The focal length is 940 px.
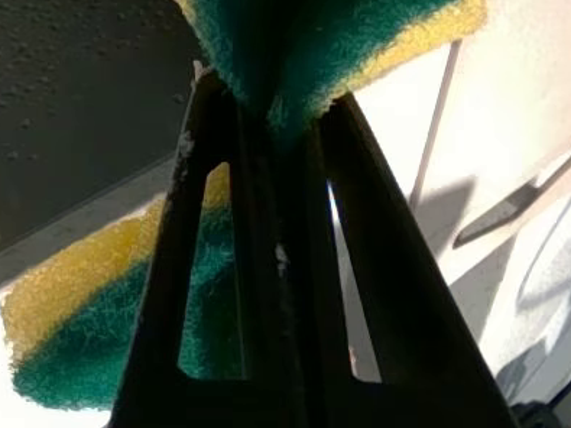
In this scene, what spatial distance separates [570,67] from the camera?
0.525 m

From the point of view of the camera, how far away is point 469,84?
0.440 m

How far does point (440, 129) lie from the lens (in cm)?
43.9

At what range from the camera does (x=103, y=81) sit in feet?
1.166

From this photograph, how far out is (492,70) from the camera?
0.454 m

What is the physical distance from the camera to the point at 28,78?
0.348 meters

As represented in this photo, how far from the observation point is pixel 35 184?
0.314m

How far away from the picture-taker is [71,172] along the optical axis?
12.60 inches

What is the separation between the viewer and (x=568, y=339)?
87.8cm
